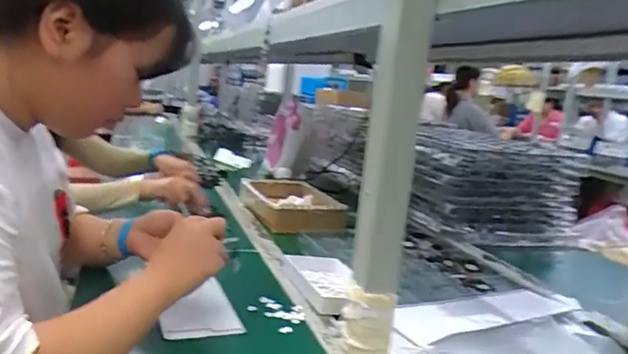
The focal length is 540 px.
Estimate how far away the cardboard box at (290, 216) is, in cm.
132.5
